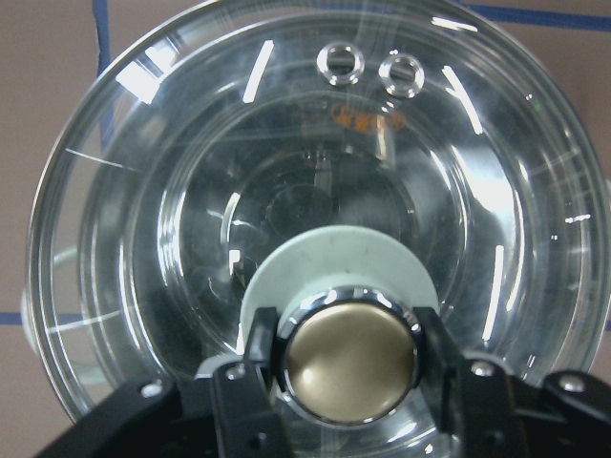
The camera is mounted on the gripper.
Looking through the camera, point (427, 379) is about 0.12 m away.
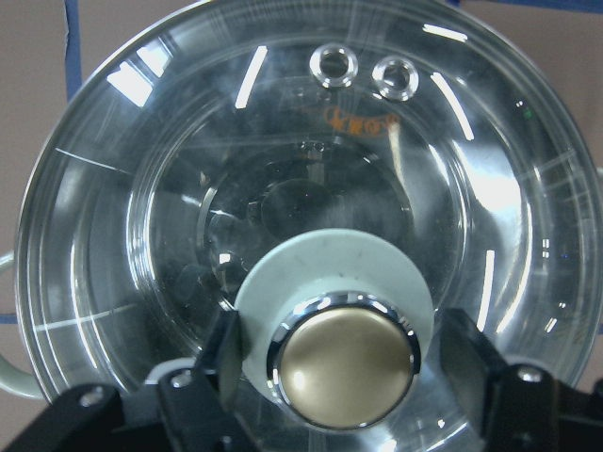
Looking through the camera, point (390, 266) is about 0.14 m away.
